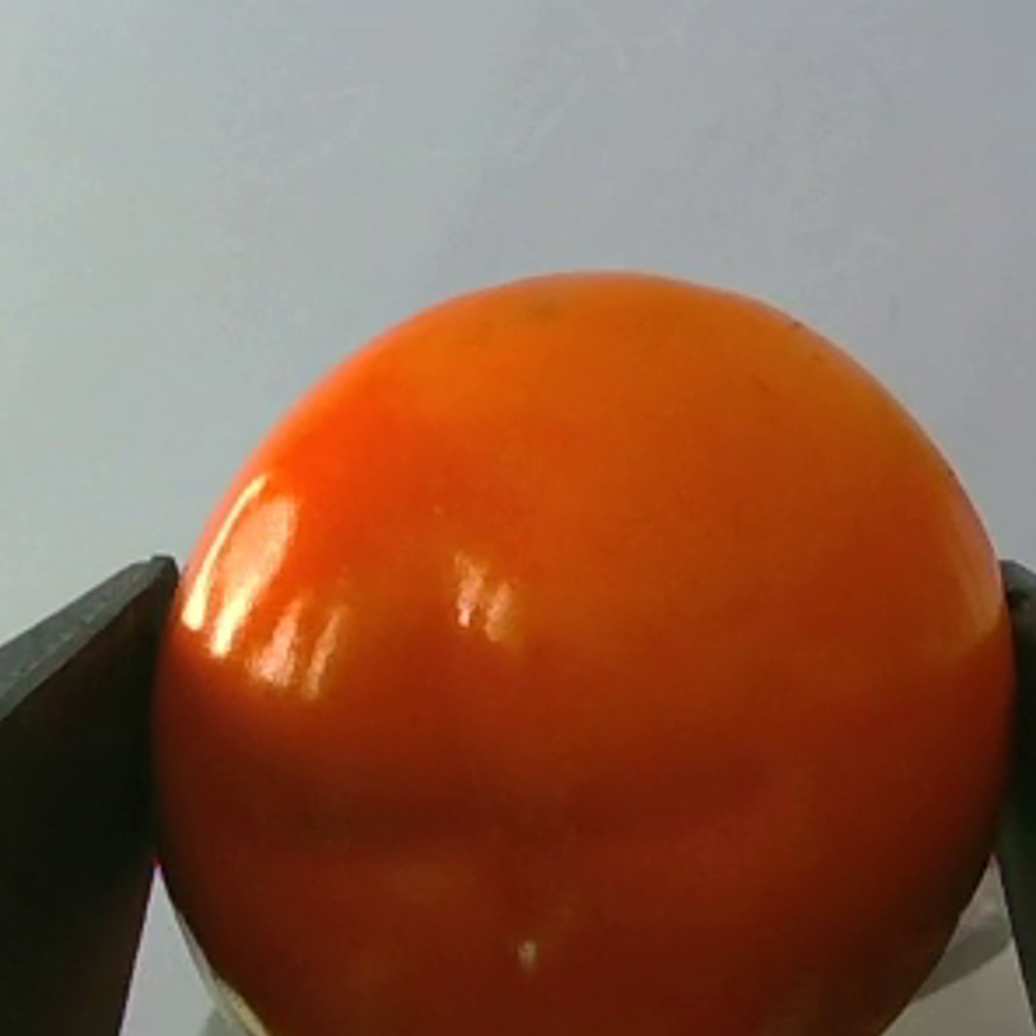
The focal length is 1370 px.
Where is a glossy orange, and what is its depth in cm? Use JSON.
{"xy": [589, 775], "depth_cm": 10.1}
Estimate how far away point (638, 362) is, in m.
0.113
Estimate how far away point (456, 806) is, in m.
0.102
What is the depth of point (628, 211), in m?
0.723
